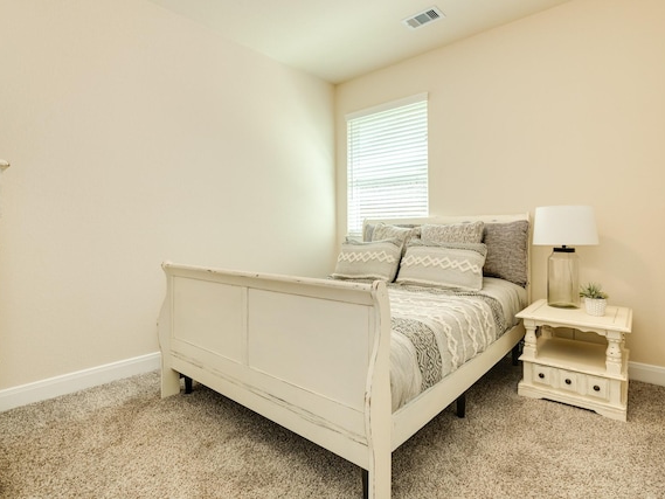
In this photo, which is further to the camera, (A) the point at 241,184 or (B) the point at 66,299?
(A) the point at 241,184

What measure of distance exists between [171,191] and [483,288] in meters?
2.29

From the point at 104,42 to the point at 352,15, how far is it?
1.69m

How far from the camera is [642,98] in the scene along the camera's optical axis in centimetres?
240

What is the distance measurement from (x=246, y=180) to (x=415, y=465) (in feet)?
8.10

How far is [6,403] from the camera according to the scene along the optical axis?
6.55 ft

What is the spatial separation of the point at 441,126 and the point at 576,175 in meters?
1.12

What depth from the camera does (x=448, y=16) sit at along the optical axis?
2.77 metres

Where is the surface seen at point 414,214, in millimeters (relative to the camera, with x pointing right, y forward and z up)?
(757, 3468, 325)

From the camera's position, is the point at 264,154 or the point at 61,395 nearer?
the point at 61,395

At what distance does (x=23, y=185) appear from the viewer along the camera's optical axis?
206 cm

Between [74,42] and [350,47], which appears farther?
[350,47]

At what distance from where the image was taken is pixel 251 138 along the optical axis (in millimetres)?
3218

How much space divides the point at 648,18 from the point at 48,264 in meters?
3.97

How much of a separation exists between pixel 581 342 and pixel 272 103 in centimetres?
309

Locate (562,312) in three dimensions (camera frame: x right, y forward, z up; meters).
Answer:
(1.38, 2.27, -0.38)

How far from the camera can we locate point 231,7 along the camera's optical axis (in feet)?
8.58

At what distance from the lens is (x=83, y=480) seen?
143cm

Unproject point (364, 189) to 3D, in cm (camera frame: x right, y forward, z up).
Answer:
(32, 384, 61)

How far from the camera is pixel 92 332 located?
7.67ft

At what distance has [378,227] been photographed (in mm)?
3232
